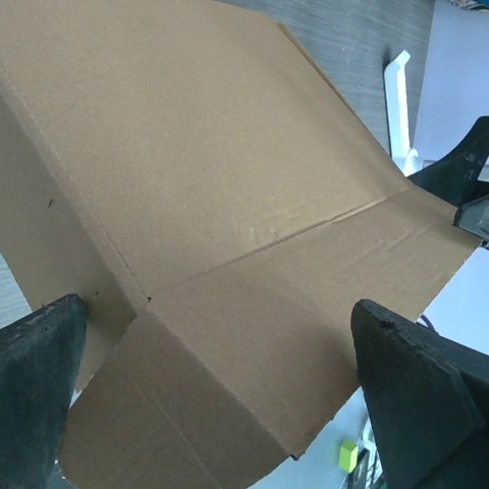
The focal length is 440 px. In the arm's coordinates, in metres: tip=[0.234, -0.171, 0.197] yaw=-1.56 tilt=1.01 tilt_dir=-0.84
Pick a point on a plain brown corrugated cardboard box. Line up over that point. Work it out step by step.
Plain brown corrugated cardboard box: at (194, 194)
Spot straight below the gripper: (217, 300)
Error right in the picture ~ 0.016 m, after correcting for the viewing angle (in raw pixels, the point is left of the landing spot)
Error up in the picture ~ 0.032 m
Picture right, in the arm's axes = (cos(yaw), sin(yaw)) = (cos(-1.56), sin(-1.56)) = (0.011, -1.000)
Picture up, in the arm's axes = (-sin(yaw), cos(yaw)) = (1.000, 0.011)
Move = error right * picture right + error up * picture up = 0.016 * (0.011, -1.000) + 0.032 * (1.000, 0.011) = (0.032, -0.016) m
New position = tip + move = (0.234, -0.171) + (0.032, -0.016) = (0.266, -0.187) m
Distance to move = sqrt(0.032**2 + (-0.016)**2) = 0.036 m
Lined up before moving (within 0.02 m)? 0.036 >= 0.02, so no
